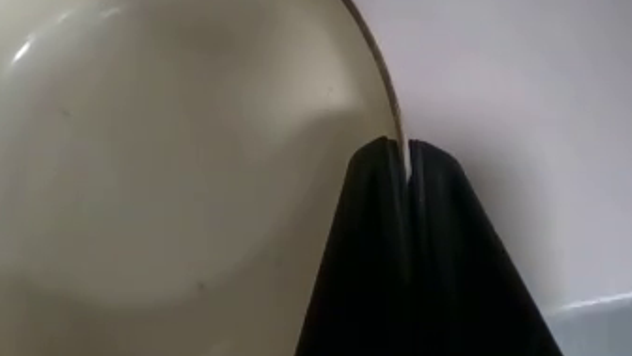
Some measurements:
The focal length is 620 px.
sensor-to-point at (115, 294) distance (cm)	17.9
the plate @ (117, 179) distance from viewpoint (cm)	17.8
distance from camera to the point at (126, 134) (cm)	17.7
the point at (151, 343) camera distance (cm)	17.6
the point at (179, 112) depth from viewpoint (cm)	17.2
measured depth of the point at (518, 46) (cm)	16.4
